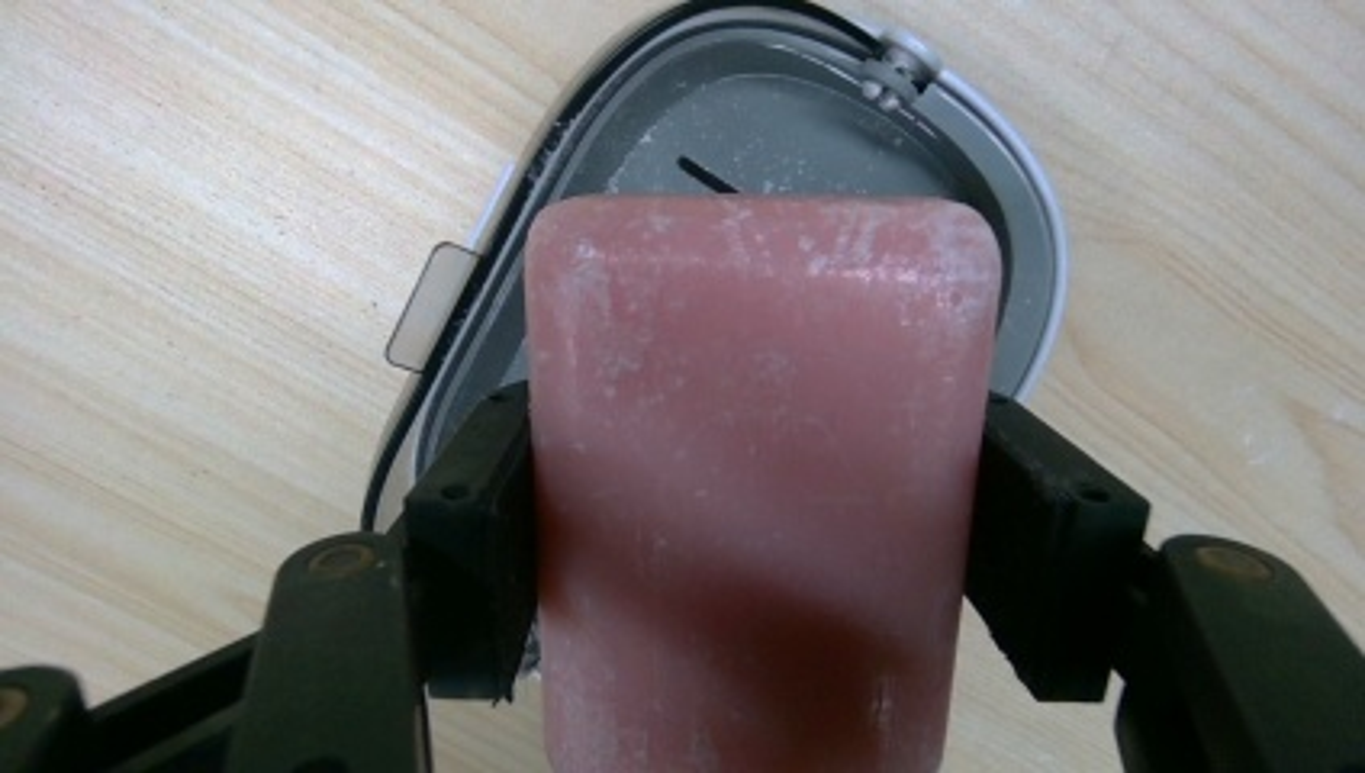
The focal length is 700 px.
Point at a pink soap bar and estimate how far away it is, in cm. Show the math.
Location: (764, 330)
Edges: (539, 484), (973, 484)
Span in pixels = 973 − 539 = 434 px
Real span ≈ 4.8 cm
Depth = focal length × real span / span in pixels = 700 × 4.8 / 434 = 7.7 cm
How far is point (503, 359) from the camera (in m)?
0.123
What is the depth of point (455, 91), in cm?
15.2
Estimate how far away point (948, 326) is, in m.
0.070
